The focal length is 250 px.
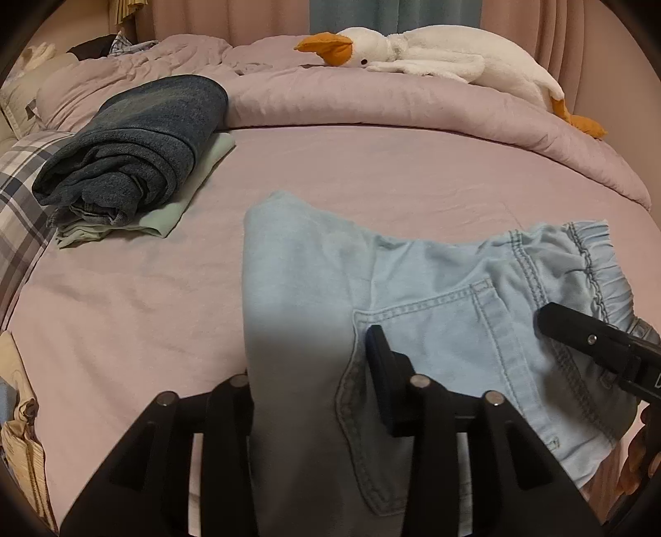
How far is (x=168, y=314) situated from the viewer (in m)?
0.146

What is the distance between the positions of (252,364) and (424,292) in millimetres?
94

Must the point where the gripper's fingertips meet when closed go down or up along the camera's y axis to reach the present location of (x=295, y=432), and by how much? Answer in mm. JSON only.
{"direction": "down", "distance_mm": 27}

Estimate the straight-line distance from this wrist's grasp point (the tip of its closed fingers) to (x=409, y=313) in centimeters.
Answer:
4.2

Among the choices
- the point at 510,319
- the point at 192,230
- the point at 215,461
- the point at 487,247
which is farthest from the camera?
the point at 192,230

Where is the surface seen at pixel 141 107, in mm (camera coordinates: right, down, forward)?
(-203, -174, 171)

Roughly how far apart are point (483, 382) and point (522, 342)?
0.034m

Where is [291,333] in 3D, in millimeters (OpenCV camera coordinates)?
(-16, 26, 100)

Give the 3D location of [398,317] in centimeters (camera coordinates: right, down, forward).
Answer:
(3.4, 2.4, 12.4)

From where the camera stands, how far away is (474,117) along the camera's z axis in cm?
29.6

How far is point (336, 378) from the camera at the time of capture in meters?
0.098

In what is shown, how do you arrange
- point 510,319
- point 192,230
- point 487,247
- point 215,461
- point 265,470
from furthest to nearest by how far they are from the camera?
point 192,230 → point 487,247 → point 510,319 → point 265,470 → point 215,461

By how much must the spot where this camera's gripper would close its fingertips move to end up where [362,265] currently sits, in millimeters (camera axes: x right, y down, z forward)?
(18, -38, 13)

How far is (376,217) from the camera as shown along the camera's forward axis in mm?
202

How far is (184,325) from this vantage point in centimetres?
14.1

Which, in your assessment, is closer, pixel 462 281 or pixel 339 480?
pixel 339 480

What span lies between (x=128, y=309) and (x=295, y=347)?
0.480 ft

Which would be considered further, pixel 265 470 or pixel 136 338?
pixel 136 338

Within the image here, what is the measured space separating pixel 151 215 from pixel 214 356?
0.152 m

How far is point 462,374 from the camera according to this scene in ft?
0.347

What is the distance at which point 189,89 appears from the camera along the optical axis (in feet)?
0.683

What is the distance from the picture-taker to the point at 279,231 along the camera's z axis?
4.91 inches

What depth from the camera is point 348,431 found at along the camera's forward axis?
8.8 centimetres

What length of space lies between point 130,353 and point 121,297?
0.055 metres

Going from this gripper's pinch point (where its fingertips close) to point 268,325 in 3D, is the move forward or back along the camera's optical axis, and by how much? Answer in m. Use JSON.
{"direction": "back", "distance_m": 0.031}

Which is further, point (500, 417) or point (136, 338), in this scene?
point (136, 338)

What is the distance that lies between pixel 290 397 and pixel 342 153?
0.861ft
